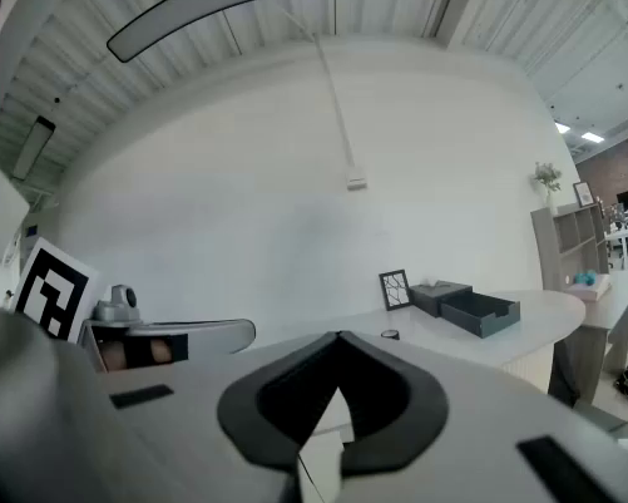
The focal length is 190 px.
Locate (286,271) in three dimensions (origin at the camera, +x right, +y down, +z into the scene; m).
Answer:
(-0.116, 0.085, 0.796)

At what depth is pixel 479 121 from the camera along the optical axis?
0.702 metres

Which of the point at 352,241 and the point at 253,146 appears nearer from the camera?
the point at 352,241

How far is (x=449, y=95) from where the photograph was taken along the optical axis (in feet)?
2.407

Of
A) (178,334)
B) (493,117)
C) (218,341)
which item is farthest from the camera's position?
(493,117)

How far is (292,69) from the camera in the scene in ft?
2.848

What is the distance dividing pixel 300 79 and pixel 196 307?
4.417ft

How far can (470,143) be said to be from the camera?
27.92 inches

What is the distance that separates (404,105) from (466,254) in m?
0.828

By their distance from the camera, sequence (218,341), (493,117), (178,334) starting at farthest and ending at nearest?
1. (493,117)
2. (218,341)
3. (178,334)

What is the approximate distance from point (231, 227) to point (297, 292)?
422 millimetres

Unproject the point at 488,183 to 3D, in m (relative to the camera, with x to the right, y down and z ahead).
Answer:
(0.878, -0.334, 0.690)

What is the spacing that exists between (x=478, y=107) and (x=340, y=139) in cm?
93.1

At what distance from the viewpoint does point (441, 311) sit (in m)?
0.486

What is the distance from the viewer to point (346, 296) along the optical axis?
2.485 feet

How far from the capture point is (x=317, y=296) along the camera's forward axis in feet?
2.534

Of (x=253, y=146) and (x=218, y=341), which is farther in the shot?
(x=253, y=146)

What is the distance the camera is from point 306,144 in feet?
2.692

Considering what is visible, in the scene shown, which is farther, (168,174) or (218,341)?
(168,174)

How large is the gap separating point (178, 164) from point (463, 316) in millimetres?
1421

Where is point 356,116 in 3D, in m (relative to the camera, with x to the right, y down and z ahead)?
(0.202, -0.680, 0.798)

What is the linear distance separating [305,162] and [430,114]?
73.3 centimetres

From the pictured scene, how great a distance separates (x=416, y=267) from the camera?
72.6cm
